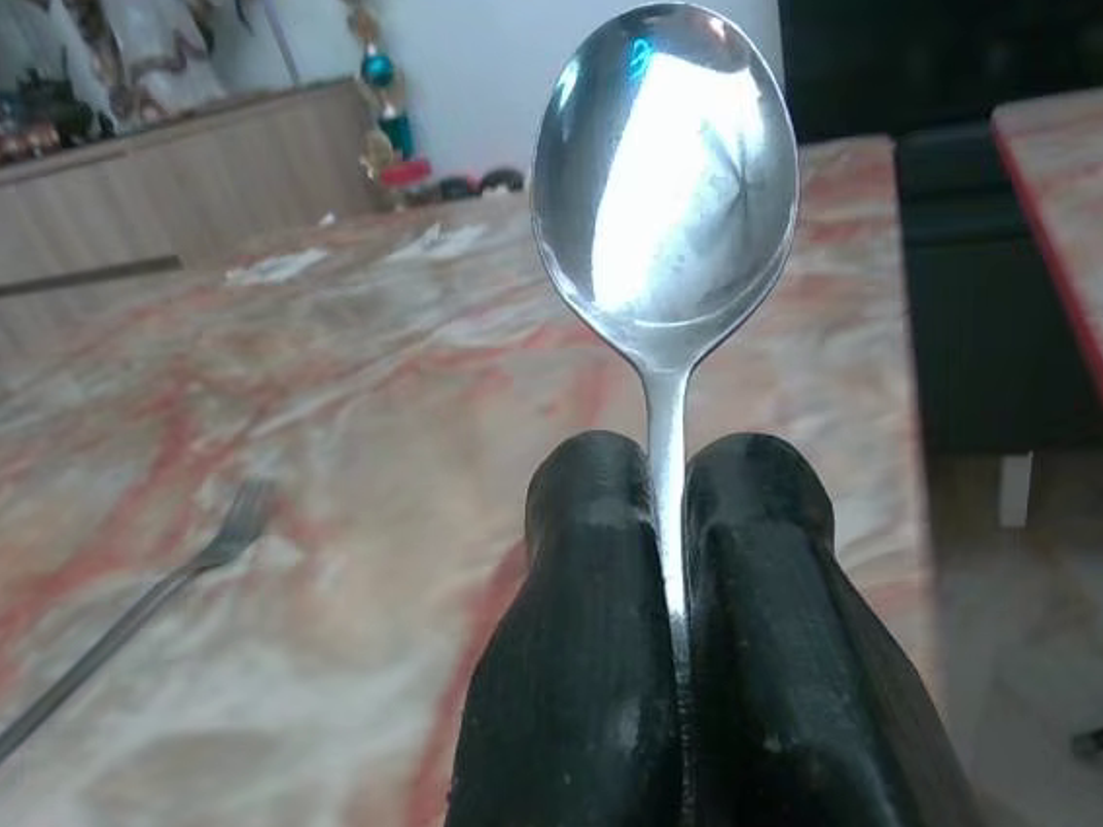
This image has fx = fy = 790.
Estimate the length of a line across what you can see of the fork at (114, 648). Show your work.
True size ≈ 15.7 cm
Endpoints: (27, 739), (273, 486)
Size in pixels = √((273 - 27)² + (739 - 486)²) = 353 px
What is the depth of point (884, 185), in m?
0.68
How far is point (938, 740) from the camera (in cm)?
6.2
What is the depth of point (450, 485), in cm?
38.0
